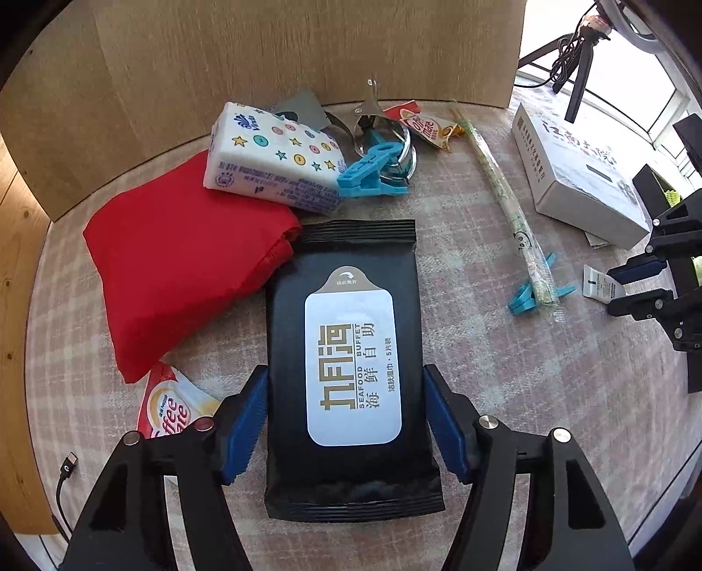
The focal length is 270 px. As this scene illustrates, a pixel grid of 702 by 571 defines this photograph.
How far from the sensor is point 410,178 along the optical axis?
15.9 centimetres

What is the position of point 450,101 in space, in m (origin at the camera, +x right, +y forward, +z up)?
(0.102, 0.199, 0.193)

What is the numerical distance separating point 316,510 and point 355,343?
7.4 centimetres

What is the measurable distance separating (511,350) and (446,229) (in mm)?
78

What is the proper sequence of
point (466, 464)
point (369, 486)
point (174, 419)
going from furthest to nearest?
point (174, 419) → point (369, 486) → point (466, 464)

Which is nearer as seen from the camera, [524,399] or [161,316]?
[161,316]

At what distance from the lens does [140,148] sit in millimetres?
161

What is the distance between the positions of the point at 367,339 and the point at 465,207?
0.108 m

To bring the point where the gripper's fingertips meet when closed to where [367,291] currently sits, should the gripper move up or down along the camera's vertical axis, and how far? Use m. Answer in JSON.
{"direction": "up", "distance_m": 0.038}

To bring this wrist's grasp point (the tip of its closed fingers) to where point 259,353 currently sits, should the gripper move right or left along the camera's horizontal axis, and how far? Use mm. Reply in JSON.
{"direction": "left", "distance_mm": 42}

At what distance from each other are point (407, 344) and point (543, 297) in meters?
0.081

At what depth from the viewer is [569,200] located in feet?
0.429

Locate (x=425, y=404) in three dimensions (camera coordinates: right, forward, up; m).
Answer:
(0.032, 0.103, -0.044)

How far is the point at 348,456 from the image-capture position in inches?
3.72

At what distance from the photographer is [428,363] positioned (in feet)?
0.403

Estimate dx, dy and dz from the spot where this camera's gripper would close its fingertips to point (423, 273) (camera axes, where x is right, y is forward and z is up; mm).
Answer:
(41, 7, 48)

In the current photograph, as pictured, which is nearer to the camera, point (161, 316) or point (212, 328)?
point (161, 316)

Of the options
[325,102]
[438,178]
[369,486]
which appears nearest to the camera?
[369,486]

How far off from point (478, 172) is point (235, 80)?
20.0 cm

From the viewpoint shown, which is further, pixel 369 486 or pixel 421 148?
pixel 421 148

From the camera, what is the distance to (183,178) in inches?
4.37

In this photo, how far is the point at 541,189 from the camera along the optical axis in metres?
0.144

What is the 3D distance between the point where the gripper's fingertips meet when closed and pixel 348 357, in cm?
2.4

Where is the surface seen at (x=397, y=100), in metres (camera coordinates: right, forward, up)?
(0.046, 0.194, 0.180)

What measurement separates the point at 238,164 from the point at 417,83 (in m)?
0.193

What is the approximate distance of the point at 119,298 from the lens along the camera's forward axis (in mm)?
88

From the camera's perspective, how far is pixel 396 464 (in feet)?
0.304
